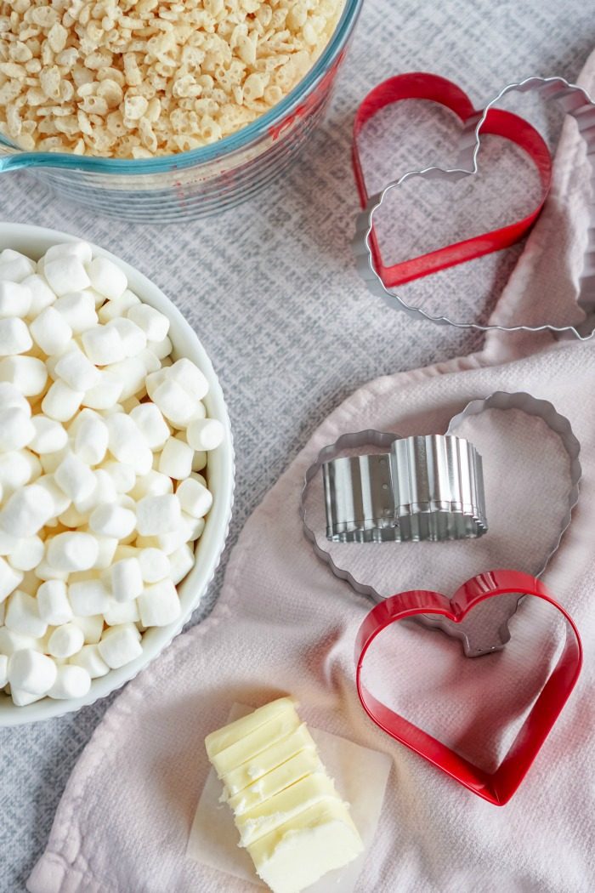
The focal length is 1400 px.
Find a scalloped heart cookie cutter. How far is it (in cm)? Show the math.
Position in the image: (506, 605)
Edge pixels: (364, 594), (564, 418)
Span in pixels = √((564 − 364)² + (594 − 418)²) = 266 px
Actual span ≈ 9.0 cm
Depth = focal length × actual span / span in pixels = 1400 × 9.0 / 266 = 47.4 cm
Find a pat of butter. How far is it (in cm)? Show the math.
Position in the image: (284, 806)
Edge pixels: (240, 833), (330, 780)
Span in pixels = √((330 − 240)² + (833 − 780)²) = 104 px
Actual span ≈ 3.2 cm
Depth = focal length × actual span / span in pixels = 1400 × 3.2 / 104 = 43.1 cm
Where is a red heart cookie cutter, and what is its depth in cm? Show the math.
Position in the image: (534, 719)
Edge pixels: (428, 591), (521, 781)
Span in pixels = √((521 − 428)² + (781 − 591)²) = 212 px
Actual span ≈ 6.8 cm
Depth = focal length × actual span / span in pixels = 1400 × 6.8 / 212 = 44.9 cm
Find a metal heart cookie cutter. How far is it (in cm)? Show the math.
Position in the image: (426, 501)
Edge pixels: (300, 506), (578, 493)
Span in pixels = √((578 − 300)² + (506 − 493)²) = 278 px
Actual span ≈ 9.1 cm
Depth = focal length × actual span / span in pixels = 1400 × 9.1 / 278 = 45.8 cm
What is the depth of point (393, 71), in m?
0.49
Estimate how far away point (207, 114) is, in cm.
41.5
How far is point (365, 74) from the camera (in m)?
0.49
